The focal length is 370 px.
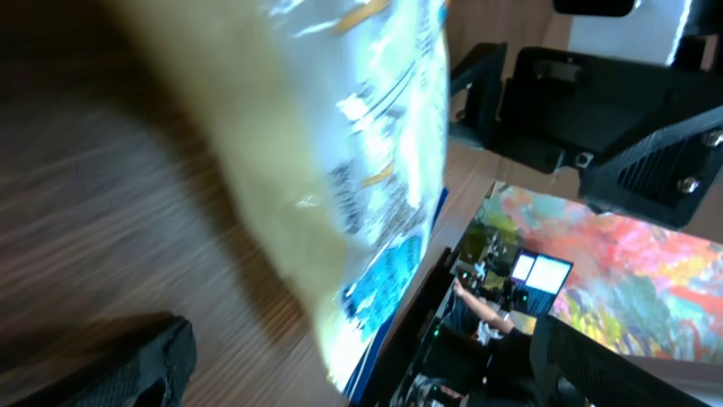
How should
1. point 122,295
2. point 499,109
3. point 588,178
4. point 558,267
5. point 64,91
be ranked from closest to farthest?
point 64,91 < point 122,295 < point 588,178 < point 499,109 < point 558,267

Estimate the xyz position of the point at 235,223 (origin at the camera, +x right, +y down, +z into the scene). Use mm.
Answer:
(-35, 5, 102)

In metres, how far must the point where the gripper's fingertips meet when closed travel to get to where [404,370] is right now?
0.307

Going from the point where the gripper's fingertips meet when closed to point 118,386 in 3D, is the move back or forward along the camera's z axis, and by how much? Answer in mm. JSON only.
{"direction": "back", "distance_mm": 28}

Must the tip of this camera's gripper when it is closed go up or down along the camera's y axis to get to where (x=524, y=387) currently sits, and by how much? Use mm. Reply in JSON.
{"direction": "down", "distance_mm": 139}

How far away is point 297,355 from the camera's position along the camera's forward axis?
0.176 meters

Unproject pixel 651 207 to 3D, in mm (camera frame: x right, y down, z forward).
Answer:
(125, 1, 157)

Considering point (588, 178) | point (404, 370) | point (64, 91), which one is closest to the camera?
point (64, 91)

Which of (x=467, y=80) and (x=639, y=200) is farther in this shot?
(x=467, y=80)

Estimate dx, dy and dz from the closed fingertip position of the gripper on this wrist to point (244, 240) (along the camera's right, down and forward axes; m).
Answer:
(-0.034, -0.023, 0.013)

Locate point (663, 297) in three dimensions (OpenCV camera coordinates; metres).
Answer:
(1.770, 0.548, 2.129)

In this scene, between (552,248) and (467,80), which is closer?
(467,80)

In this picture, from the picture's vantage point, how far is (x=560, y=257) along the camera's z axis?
2344 mm

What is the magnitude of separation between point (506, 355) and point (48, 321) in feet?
1.313

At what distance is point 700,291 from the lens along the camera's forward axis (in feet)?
6.746

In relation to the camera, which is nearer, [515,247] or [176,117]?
[176,117]

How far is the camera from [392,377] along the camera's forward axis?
36.2 cm

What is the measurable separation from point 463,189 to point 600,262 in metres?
2.283

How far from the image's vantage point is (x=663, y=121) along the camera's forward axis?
139 millimetres

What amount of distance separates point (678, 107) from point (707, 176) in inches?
1.44

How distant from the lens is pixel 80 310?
0.071 metres

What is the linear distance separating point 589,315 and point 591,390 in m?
2.709

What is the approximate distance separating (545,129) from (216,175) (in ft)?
0.654

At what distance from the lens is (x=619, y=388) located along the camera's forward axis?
6.3cm

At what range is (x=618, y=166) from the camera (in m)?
0.136

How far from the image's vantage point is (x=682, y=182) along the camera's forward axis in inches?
6.17

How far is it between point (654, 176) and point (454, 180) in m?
0.221
